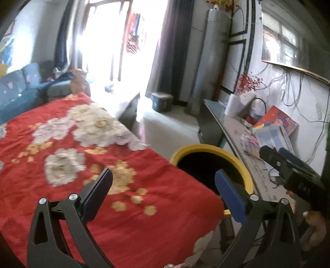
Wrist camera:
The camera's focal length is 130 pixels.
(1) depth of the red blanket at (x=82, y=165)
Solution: ~8.4 inches
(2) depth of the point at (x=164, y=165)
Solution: ~10.0 inches
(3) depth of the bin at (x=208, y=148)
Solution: ~17.1 inches
